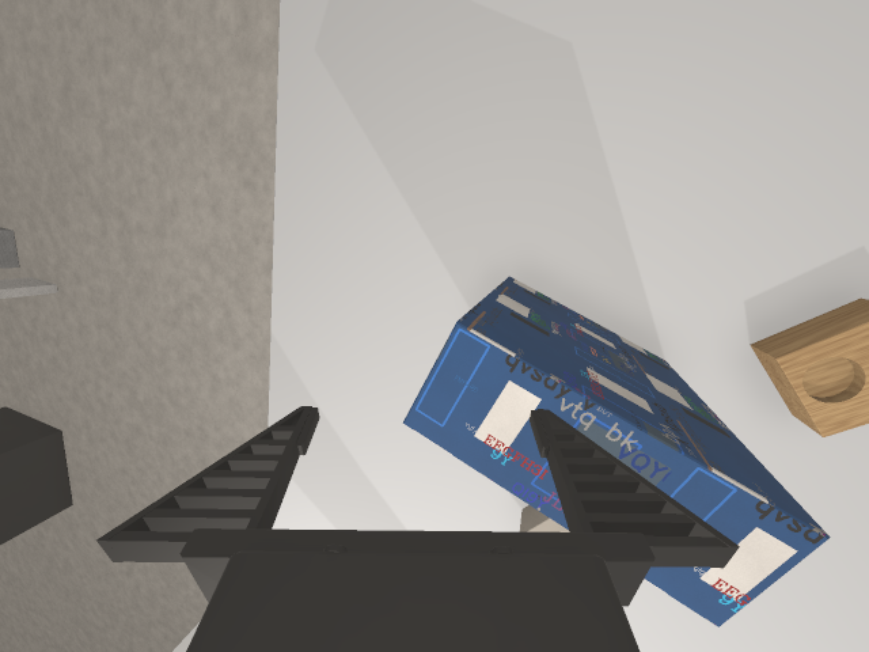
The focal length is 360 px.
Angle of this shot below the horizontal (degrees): 68 degrees
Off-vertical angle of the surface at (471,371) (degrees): 90 degrees
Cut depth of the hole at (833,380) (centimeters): 1.1 cm
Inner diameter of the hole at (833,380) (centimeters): 3.8 cm
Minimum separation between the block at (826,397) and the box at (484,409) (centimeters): 6.8 cm
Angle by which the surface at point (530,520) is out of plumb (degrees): 1 degree
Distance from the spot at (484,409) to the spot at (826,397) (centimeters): 31.9 cm
